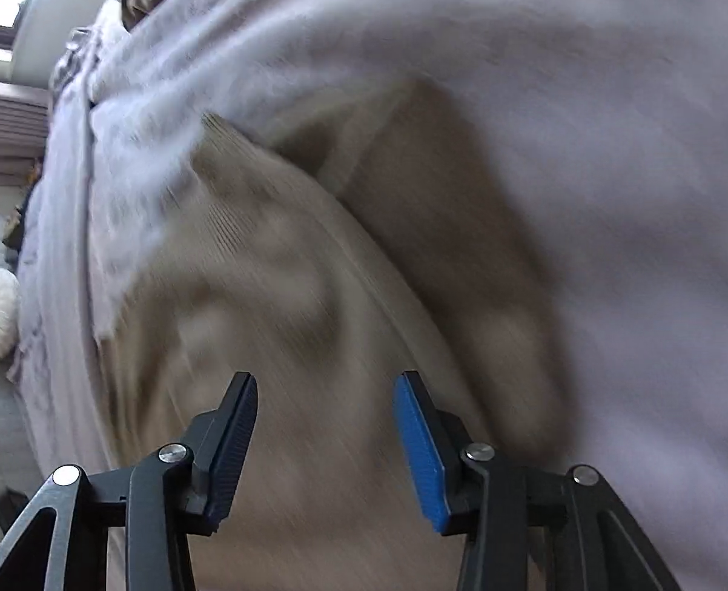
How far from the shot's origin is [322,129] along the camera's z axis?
151 millimetres

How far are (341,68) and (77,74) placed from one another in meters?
1.05

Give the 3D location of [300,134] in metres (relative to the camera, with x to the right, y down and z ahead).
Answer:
(-0.028, -0.073, 0.156)

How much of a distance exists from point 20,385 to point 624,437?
5.063 feet

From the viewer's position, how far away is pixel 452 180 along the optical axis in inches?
4.96

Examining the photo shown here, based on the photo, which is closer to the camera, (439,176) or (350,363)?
(439,176)

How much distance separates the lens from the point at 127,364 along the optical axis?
1.019ft

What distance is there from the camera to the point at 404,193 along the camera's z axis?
137mm

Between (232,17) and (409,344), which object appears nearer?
(409,344)

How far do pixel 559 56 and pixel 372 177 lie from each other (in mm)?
87

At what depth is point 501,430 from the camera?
121mm

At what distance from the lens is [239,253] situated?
0.632 feet

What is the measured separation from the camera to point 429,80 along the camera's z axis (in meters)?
0.12

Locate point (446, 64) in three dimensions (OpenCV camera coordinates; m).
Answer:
(0.033, -0.086, 0.119)

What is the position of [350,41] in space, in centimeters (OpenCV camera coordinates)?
(-0.3, -11.1, 13.6)

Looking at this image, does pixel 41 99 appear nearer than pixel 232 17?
No

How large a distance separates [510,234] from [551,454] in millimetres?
78

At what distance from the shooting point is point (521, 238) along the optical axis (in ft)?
0.38

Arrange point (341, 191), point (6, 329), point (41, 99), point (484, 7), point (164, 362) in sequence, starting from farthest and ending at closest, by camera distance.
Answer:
point (41, 99), point (6, 329), point (164, 362), point (341, 191), point (484, 7)

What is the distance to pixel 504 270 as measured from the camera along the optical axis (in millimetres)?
122

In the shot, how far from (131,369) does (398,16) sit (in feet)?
1.18

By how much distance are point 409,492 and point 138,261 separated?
308 millimetres

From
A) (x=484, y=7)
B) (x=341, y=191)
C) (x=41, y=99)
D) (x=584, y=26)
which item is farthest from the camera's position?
(x=41, y=99)
